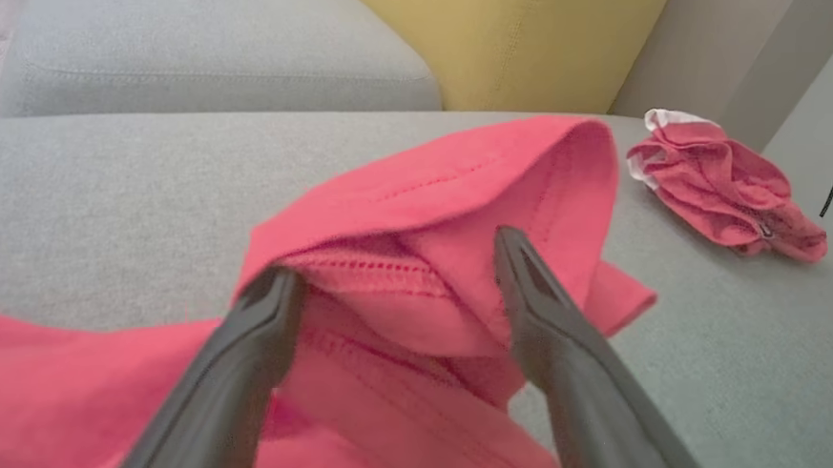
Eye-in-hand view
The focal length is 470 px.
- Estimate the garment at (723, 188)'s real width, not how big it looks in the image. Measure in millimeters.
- 79 mm.
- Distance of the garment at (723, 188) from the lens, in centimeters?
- 37.5 cm.
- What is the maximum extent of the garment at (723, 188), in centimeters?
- 19.0 cm.
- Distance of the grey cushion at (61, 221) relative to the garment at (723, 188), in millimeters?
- 470 mm.
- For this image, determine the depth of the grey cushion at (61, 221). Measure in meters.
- 0.257 m.
